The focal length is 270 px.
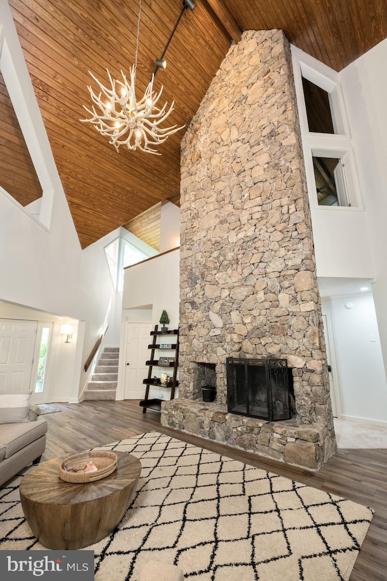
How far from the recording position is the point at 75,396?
654 centimetres

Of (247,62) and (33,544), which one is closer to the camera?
(33,544)

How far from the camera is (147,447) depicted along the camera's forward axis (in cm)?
352

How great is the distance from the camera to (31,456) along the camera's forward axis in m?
2.91

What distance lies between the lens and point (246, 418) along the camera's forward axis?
3.58m

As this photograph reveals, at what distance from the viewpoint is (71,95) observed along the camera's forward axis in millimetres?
4559

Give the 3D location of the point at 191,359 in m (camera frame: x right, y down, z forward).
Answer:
(-0.03, 1.26, 4.93)

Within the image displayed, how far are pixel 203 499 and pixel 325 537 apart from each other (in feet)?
3.17

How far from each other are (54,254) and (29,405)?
9.55ft

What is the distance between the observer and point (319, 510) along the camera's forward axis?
7.15 feet

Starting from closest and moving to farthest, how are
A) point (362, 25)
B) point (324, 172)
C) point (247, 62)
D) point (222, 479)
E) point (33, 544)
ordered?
point (33, 544) → point (222, 479) → point (362, 25) → point (247, 62) → point (324, 172)

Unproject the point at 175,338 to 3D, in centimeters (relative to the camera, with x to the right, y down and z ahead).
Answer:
(-40, 104, 580)

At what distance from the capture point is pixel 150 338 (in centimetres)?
719

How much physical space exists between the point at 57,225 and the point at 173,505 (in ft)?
16.5

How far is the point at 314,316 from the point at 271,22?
16.2ft

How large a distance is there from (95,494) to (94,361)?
6.27 metres

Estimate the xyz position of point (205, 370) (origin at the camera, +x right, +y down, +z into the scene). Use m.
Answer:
(0.22, 1.53, 5.11)

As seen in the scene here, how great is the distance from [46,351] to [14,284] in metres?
3.30

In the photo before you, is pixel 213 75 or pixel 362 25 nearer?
pixel 362 25

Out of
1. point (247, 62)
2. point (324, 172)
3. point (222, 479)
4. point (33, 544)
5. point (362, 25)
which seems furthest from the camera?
point (324, 172)

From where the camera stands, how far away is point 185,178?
19.5 feet

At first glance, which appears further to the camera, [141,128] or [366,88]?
[366,88]

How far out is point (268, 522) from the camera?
2.04 m
